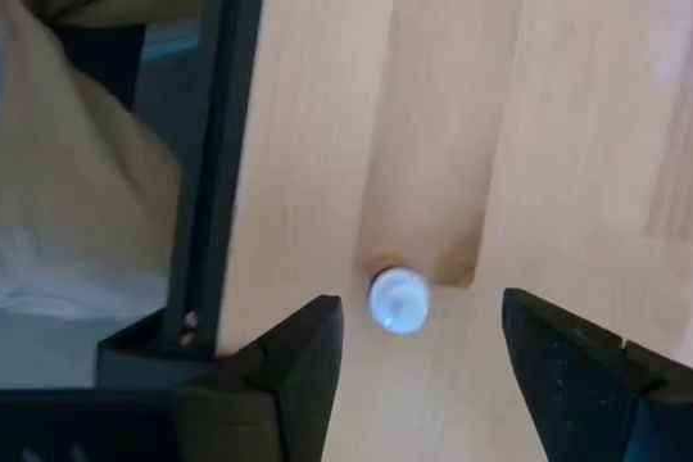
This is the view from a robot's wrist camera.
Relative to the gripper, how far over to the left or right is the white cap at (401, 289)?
6 mm to the left to line up with the white cap at (401, 289).
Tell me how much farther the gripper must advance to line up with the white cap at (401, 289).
8 mm forward.
